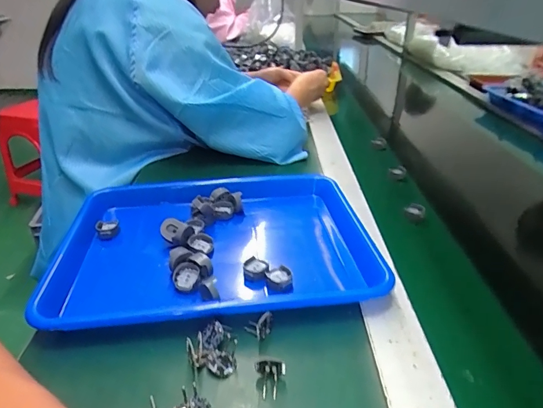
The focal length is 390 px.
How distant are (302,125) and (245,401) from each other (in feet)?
1.675

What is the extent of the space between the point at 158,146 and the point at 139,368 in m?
0.431

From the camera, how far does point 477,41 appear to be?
41.3 cm

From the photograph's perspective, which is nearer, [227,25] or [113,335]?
[113,335]

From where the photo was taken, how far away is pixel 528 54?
3.892ft

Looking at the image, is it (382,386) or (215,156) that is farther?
(215,156)

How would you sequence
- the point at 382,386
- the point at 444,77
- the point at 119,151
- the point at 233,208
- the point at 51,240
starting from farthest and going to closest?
the point at 444,77 > the point at 51,240 > the point at 119,151 > the point at 233,208 > the point at 382,386

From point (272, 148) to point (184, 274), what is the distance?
321 millimetres

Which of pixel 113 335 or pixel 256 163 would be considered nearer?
pixel 113 335

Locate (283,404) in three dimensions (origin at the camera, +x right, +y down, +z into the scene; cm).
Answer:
(0.9, 15.0, 29.5)

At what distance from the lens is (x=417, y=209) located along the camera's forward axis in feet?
1.789

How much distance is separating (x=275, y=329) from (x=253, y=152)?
0.369 meters

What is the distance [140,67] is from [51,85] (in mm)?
168

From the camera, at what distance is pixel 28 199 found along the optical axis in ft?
7.503

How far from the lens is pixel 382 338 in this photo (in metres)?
0.345

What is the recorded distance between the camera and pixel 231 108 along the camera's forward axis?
0.635m

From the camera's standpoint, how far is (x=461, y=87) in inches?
49.01

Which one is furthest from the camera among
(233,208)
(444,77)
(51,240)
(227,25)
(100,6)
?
(227,25)

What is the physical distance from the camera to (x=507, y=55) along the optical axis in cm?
124.4

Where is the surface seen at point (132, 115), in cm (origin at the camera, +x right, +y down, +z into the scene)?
(-22.9, -14.5, 64.5)

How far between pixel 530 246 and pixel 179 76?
4.317 feet

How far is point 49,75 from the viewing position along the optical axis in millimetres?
638

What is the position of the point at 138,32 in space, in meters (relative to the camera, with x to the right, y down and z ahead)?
(-0.201, -0.259, 0.591)
